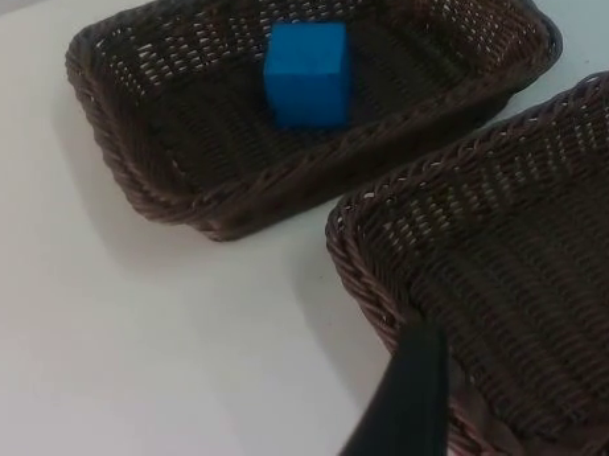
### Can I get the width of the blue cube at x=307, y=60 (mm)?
About 54mm.

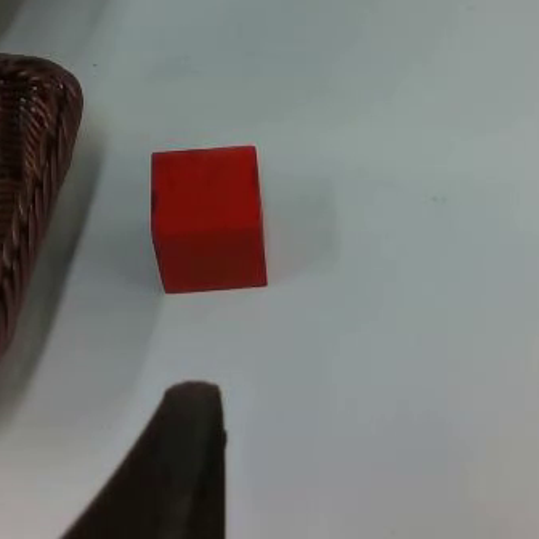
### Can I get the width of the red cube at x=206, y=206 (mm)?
About 48mm.

